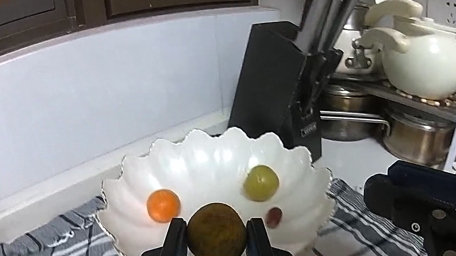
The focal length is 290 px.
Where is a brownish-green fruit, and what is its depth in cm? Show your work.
Pixel: (215, 226)
Endpoints: (192, 253), (240, 217)
Apparent span = sqrt((240 - 192)^2 + (253 - 217)^2) = 60 px
Actual span ≈ 2.4 cm
Depth = focal length * actual span / apparent span = 290 * 2.4 / 60 = 11.6 cm
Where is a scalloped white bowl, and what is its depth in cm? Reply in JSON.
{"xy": [205, 169], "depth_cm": 44.6}
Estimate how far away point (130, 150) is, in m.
0.459
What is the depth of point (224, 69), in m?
0.535
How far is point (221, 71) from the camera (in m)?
0.530
